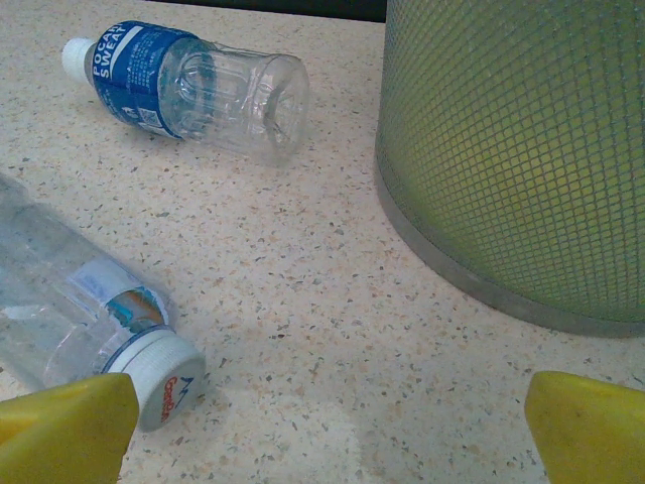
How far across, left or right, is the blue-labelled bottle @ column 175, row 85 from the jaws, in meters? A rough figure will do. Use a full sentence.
The TCP must translate sideways to align with the blue-labelled bottle @ column 175, row 85, by 0.09m left.
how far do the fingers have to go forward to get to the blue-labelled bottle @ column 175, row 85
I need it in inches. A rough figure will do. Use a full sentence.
Looking down the gripper's axis, the fingertips are behind the blue-labelled bottle @ column 175, row 85 by 7in.
